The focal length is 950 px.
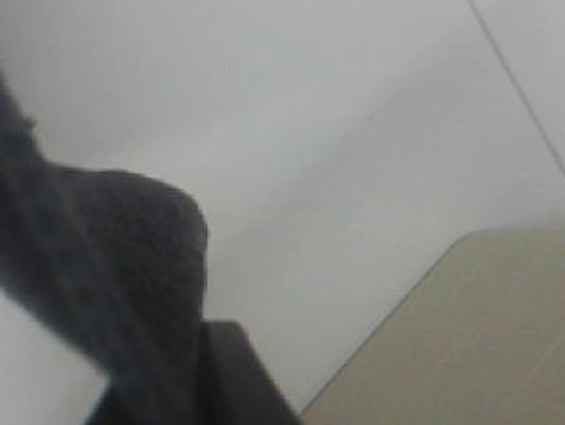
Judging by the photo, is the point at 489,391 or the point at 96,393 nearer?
the point at 489,391

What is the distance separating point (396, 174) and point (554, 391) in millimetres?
175

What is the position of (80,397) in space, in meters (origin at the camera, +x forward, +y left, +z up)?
(0.418, 0.089, -0.081)

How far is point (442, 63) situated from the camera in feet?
1.62

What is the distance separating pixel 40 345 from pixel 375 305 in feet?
0.56

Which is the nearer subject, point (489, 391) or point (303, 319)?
point (489, 391)

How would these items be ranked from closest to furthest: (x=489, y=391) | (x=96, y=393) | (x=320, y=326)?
(x=489, y=391)
(x=96, y=393)
(x=320, y=326)

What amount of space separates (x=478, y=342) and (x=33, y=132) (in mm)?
200

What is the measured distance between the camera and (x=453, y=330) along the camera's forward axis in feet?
1.32

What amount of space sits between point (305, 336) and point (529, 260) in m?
0.12

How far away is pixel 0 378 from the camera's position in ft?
1.31

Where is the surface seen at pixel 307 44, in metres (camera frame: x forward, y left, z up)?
(0.457, -0.012, 0.081)

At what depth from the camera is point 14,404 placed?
0.40m

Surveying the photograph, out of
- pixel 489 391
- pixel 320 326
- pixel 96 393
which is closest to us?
pixel 489 391

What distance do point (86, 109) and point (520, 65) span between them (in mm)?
241

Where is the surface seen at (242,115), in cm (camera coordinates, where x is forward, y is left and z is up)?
(44.4, 1.9, 4.5)

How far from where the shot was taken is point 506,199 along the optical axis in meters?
0.52

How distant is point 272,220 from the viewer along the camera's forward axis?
1.496ft

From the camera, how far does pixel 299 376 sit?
0.47m

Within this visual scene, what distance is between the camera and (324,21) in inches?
18.12

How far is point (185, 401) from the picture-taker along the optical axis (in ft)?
0.33

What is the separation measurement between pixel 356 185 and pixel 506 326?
0.12 metres

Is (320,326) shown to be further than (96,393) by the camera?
Yes
